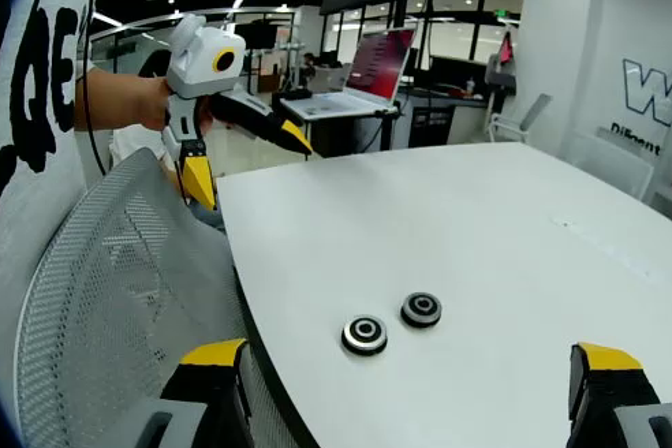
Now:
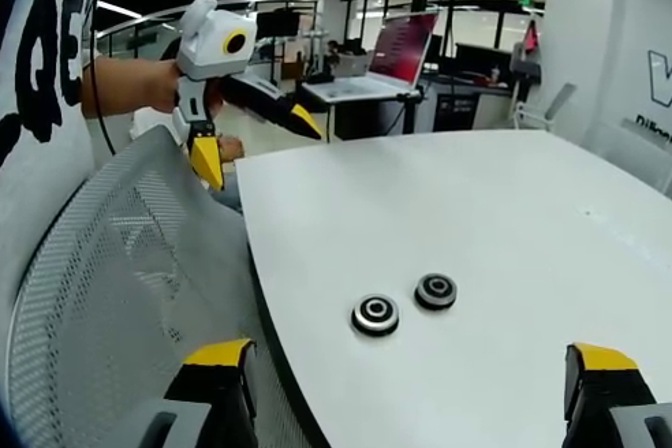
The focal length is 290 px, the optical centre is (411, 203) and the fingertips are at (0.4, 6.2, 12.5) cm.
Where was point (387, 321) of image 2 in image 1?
[376, 341]
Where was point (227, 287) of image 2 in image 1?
[214, 307]
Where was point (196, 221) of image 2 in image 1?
[181, 242]
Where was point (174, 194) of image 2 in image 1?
[159, 217]
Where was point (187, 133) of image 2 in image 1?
[179, 152]
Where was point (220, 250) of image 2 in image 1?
[206, 271]
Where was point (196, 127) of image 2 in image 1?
[186, 146]
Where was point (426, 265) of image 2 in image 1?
[410, 283]
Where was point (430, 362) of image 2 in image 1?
[419, 379]
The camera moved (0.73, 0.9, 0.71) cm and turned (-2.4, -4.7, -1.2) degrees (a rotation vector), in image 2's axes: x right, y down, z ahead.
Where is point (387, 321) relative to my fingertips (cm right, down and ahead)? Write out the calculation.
Match in image 1: (376, 341)
Lens distortion: too large to triangulate
Depth by eye: about 25.1 cm
Right of the camera: about -2.2 cm
Down from the camera: about 10.9 cm
Offset = (right, down, depth) - fingertips = (-2.2, 10.9, 25.1) - (0.4, 6.2, 12.5) = (-2.6, 4.7, 12.6) cm
Between the fingers? no
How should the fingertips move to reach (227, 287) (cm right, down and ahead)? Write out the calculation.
Match in image 1: (214, 307)
Lens distortion: too large to triangulate
Depth by eye: about 25.3 cm
Right of the camera: about -19.5 cm
Down from the camera: about 8.9 cm
Offset = (right, down, depth) - fingertips = (-19.5, 8.9, 25.3) - (0.4, 6.2, 12.5) = (-19.9, 2.7, 12.8) cm
Between the fingers? no
